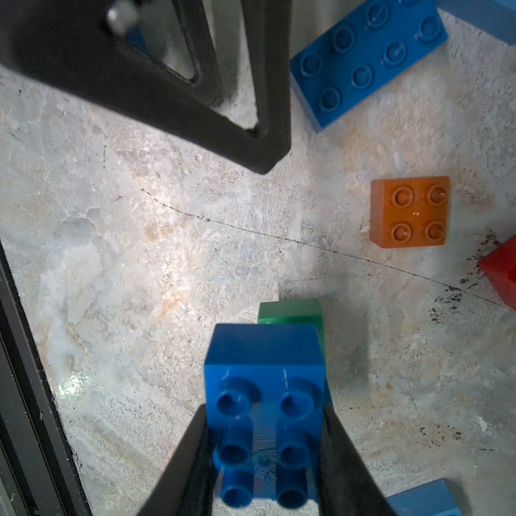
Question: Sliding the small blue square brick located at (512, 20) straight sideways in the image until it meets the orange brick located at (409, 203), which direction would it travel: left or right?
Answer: Left.

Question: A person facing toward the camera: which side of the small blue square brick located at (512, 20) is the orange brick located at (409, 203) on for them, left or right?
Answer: Right.

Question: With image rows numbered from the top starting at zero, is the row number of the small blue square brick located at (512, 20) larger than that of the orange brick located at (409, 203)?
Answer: No.

